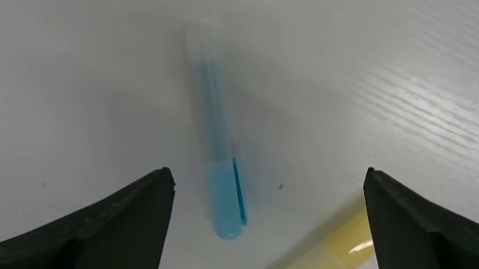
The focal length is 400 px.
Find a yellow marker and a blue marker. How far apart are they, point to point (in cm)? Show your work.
Yellow marker: at (347, 248), depth ≈ 21.6 cm
Blue marker: at (224, 179), depth ≈ 21.8 cm
Difference across the image ≈ 7.7 cm
Depth difference = 21.8 - 21.6 = 0.2 cm
Straight-line distance = √(difference across the image² + depth difference²) = √(7.7² + 0.2²) = 7.7 cm
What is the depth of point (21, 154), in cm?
24.0
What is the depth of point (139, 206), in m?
0.116
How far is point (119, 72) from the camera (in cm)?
23.0
